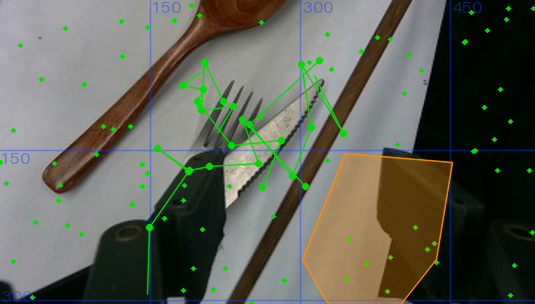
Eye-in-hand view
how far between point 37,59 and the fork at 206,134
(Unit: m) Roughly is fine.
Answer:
0.10 meters
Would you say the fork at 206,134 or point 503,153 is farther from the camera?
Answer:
Point 503,153
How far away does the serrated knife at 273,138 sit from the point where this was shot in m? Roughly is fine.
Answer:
0.16 meters
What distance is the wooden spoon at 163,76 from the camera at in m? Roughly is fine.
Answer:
0.17 meters
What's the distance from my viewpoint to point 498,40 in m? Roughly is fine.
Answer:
0.22 meters
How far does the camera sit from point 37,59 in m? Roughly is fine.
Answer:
0.17 meters
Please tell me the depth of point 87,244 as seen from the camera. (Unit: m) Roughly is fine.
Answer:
0.16 meters
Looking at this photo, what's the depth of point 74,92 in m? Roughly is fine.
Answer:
0.17 meters
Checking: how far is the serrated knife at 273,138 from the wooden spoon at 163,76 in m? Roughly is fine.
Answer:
0.07 meters
